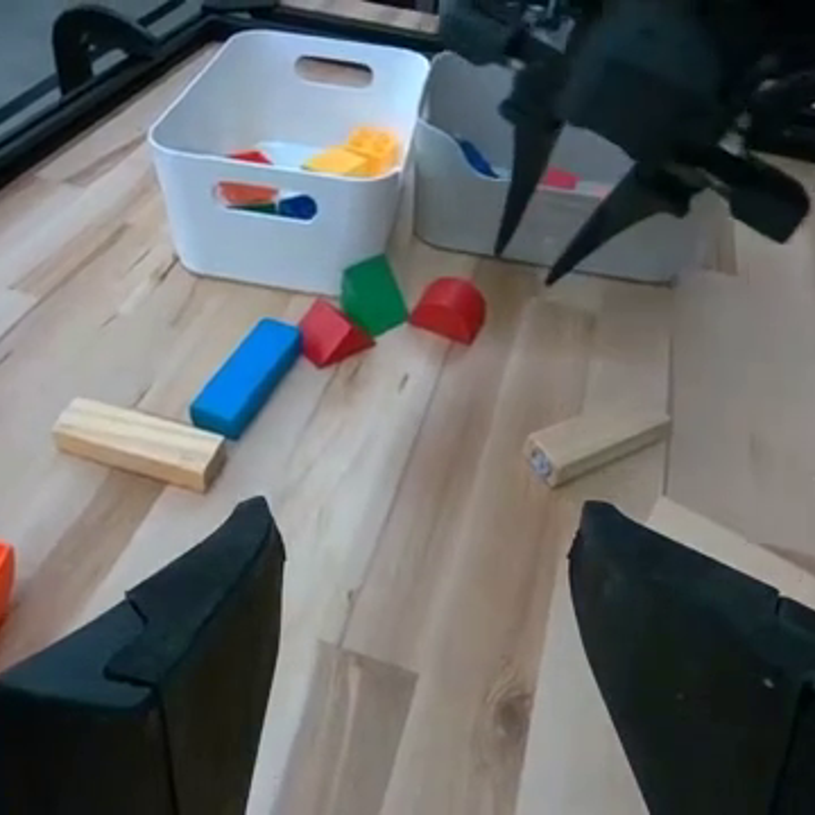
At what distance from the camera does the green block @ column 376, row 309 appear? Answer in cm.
41.7cm.
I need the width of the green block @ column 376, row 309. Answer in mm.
35mm.
